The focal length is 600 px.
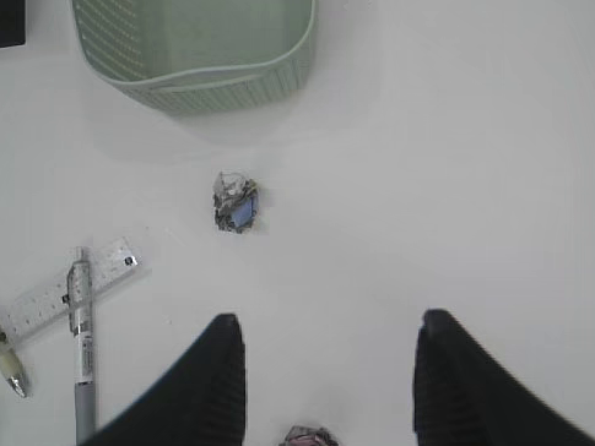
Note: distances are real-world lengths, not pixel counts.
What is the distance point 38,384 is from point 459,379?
41.3cm

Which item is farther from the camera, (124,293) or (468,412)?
(124,293)

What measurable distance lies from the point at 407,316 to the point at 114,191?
234 millimetres

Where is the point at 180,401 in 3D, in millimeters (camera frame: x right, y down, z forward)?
(-16, 25, 86)

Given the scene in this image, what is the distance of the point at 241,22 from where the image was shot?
0.468 meters

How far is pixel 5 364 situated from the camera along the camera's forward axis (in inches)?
17.07

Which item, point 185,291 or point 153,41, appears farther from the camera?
point 153,41

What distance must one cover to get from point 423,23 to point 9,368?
0.386 meters

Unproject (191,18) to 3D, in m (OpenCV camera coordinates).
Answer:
(-0.082, -0.160, 0.474)

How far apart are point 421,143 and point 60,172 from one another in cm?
27.1

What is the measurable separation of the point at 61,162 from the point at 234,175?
5.60 inches

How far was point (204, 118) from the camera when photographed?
459 millimetres

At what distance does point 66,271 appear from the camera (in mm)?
445

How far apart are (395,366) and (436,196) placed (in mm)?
121

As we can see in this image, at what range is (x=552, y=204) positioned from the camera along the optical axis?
411 millimetres

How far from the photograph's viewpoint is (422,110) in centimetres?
43.6

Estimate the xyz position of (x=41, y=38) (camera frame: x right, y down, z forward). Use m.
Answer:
(-0.203, -0.147, 0.490)

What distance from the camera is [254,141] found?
17.72 inches

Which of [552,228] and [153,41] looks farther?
[153,41]

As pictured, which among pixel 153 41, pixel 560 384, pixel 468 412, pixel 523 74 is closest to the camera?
pixel 468 412

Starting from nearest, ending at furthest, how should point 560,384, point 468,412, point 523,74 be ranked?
point 468,412, point 560,384, point 523,74

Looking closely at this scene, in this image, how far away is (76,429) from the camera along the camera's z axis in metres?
0.422

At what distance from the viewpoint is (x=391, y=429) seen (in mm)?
400
